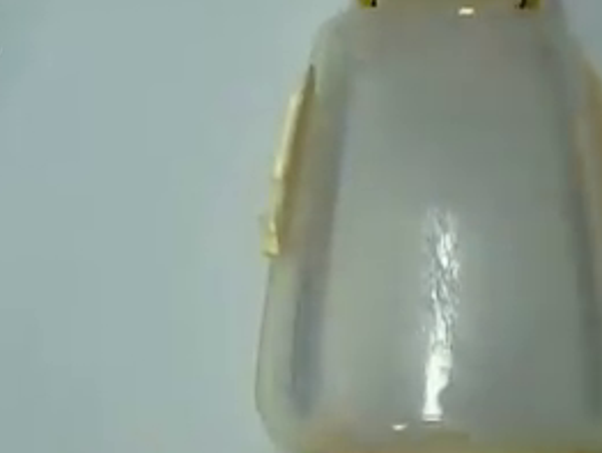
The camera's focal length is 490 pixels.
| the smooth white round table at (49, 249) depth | 8.9 inches |
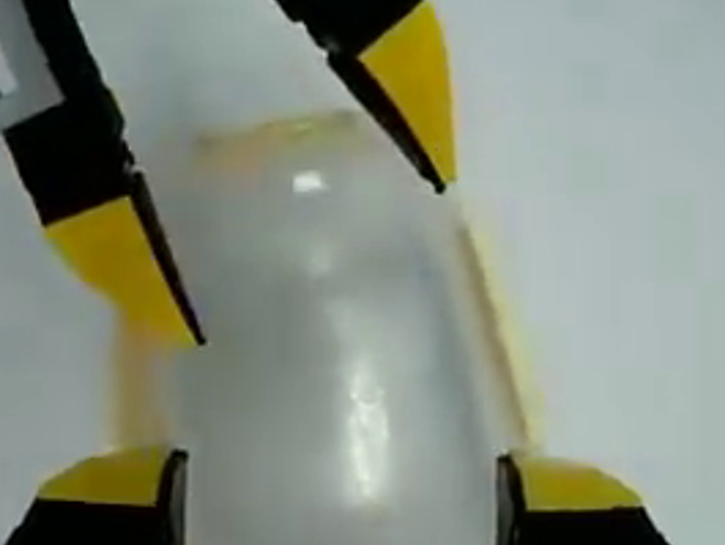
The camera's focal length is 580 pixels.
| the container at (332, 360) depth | 9.2 inches |
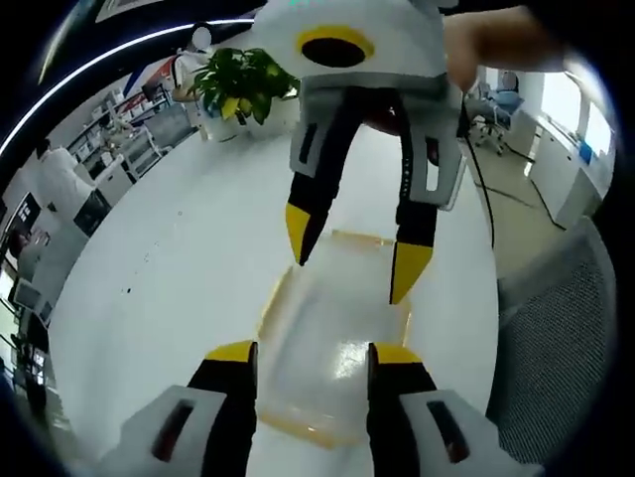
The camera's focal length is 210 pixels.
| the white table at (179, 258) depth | 12.6 inches |
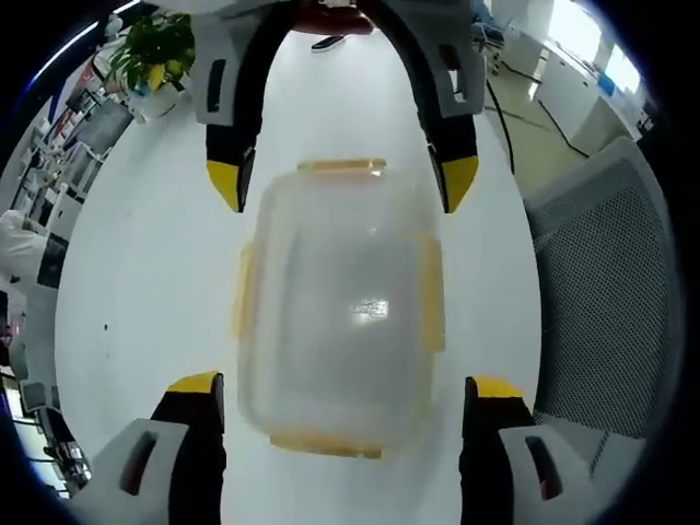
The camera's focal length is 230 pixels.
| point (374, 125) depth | 9.9 inches |
